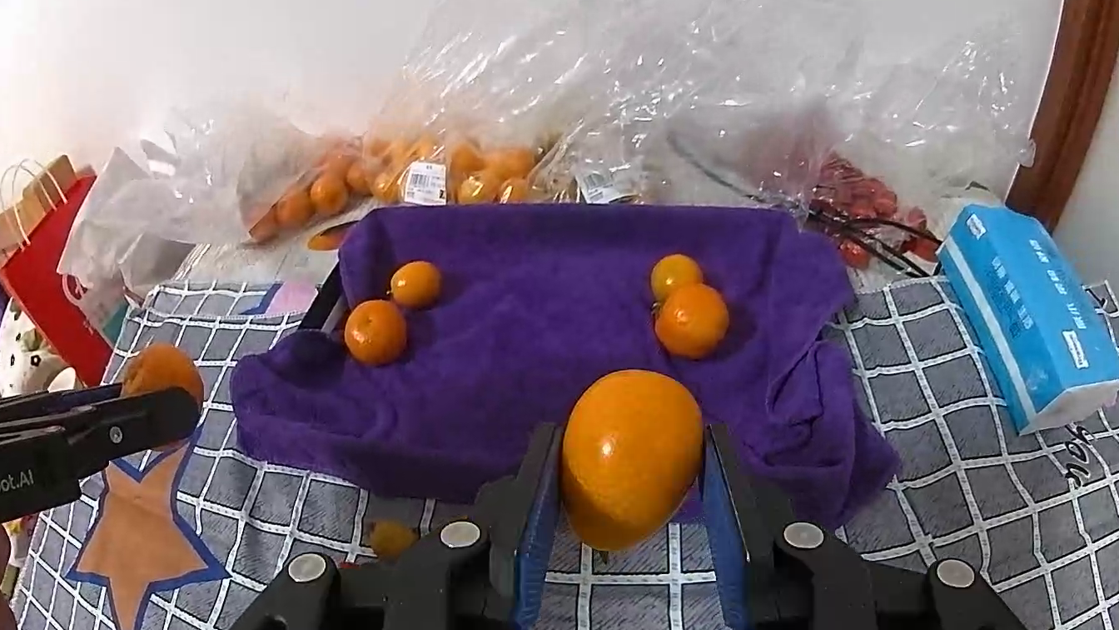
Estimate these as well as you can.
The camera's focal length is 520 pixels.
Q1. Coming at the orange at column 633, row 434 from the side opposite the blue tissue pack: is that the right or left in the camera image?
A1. left

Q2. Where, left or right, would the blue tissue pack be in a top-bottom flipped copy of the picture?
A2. right

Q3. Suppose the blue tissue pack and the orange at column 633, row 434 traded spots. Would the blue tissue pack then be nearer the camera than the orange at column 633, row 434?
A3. yes

